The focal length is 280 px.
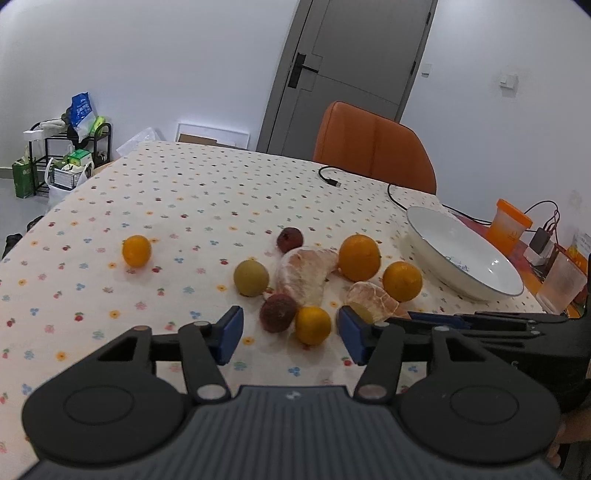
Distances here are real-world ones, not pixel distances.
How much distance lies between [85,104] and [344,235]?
5.961ft

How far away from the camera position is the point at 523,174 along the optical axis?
31.00 inches

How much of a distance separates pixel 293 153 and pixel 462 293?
63.02 inches

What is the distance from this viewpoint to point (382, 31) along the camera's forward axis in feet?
4.310

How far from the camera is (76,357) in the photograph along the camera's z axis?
4.39 inches

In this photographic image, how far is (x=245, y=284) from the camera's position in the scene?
19.2 cm

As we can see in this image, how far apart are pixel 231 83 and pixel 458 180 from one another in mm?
1394

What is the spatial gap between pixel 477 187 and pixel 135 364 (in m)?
1.370

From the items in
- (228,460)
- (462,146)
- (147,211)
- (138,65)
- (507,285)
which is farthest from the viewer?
(138,65)

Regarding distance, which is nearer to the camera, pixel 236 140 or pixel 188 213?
pixel 188 213

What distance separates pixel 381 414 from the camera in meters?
0.050

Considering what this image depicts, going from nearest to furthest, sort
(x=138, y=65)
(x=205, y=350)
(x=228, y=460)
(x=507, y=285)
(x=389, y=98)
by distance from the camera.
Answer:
(x=228, y=460) < (x=205, y=350) < (x=507, y=285) < (x=138, y=65) < (x=389, y=98)

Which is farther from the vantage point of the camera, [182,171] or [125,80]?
[125,80]

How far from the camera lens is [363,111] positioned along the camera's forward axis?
0.735m

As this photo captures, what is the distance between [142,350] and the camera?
75 mm

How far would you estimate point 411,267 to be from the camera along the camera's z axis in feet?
0.770

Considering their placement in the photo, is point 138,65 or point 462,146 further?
point 138,65

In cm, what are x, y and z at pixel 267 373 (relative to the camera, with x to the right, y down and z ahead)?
(-1.5, 7.5, 15.1)

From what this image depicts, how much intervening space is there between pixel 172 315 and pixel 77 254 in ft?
0.347

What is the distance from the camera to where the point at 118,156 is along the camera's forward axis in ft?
4.932

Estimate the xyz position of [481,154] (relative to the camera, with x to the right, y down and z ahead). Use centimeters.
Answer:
(88.3, -43.1, 101.5)

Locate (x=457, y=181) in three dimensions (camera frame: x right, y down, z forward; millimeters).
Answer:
(827, -331, 1179)

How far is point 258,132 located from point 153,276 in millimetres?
1638
